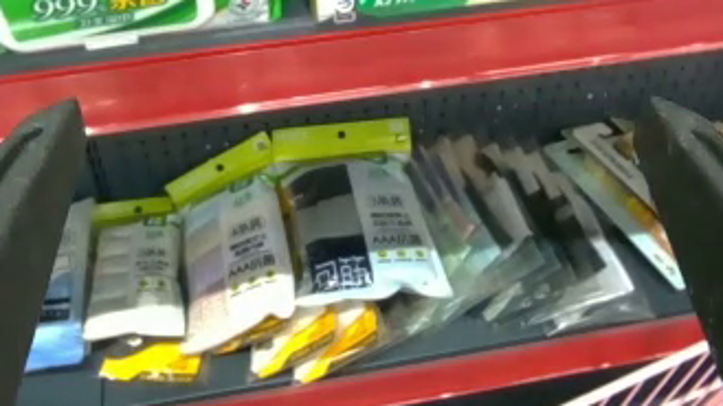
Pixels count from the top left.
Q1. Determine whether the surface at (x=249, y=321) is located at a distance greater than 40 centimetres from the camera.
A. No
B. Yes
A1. B.

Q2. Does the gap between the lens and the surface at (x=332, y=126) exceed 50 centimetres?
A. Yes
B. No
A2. A.

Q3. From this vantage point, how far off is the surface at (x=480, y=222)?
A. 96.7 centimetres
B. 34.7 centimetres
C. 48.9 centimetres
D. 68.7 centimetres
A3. A.

